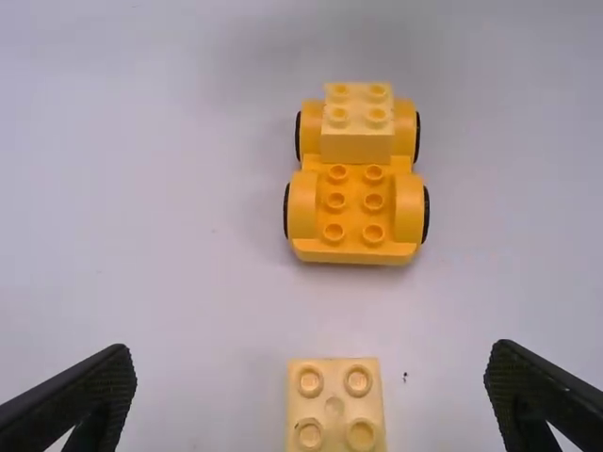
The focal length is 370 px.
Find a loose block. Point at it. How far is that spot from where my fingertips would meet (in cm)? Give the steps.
Where the fingertips would meet: pixel (311, 363), depth ≈ 9.5 cm
Loose block: pixel (335, 404), depth ≈ 11.9 cm
Ahead = object depth − fingertip depth = 11.9 − 9.5 = 2.4 cm
Right of the fingertips ≈ 0.8 cm
Down from the fingertips ≈ 2.2 cm
Distance = √(ahead² + right² + down²) = √(2.4² + 0.8² + 2.2²) = 3.4 cm
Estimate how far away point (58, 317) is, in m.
0.166
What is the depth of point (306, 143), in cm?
17.8
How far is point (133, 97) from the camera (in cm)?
24.6
